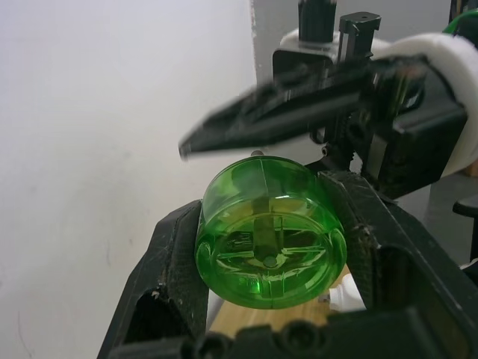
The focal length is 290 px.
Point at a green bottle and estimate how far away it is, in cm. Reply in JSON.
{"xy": [271, 250], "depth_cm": 8.6}
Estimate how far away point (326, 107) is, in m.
0.10
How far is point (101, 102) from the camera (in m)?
0.24
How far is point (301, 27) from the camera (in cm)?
15.2
